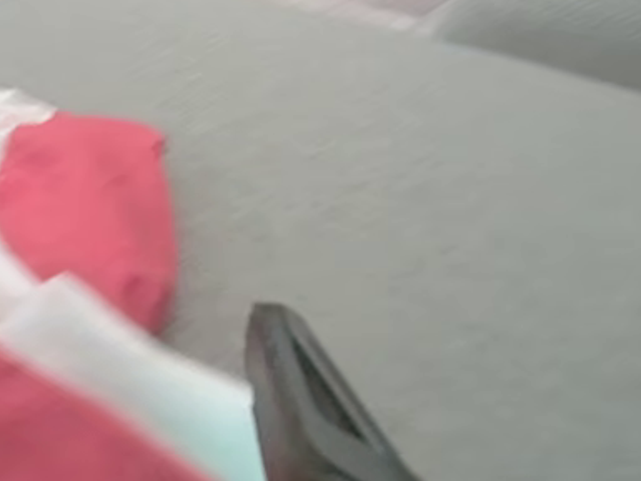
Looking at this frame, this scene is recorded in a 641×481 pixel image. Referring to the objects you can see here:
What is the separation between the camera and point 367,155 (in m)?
0.322

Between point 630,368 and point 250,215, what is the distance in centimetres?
11.8

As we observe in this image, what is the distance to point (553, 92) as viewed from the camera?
38.2cm

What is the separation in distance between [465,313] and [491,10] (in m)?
0.375

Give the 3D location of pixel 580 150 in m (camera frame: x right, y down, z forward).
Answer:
(0.090, -0.032, 0.337)

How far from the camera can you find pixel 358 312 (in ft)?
0.823

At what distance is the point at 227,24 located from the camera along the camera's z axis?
43.4cm

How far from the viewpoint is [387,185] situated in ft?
1.000

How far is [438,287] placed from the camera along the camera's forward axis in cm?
26.2

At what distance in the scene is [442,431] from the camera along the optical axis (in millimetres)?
219

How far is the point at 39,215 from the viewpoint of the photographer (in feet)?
0.762

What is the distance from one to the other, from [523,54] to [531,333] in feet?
1.150

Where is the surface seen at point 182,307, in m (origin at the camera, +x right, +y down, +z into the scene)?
(-0.041, 0.020, 0.248)

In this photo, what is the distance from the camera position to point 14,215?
0.232 m

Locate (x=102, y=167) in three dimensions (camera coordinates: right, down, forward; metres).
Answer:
(-0.068, -0.024, 0.258)
